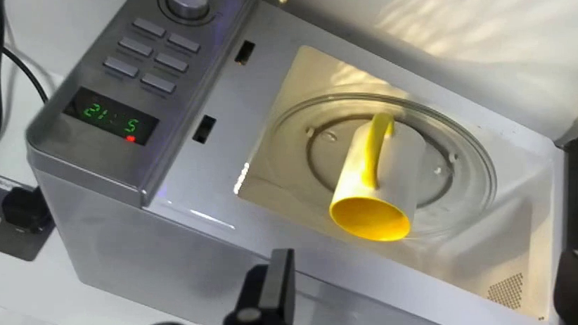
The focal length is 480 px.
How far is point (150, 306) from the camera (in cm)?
54.1
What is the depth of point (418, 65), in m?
0.479
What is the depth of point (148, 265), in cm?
41.8
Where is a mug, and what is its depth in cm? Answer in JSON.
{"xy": [374, 198], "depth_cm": 43.0}
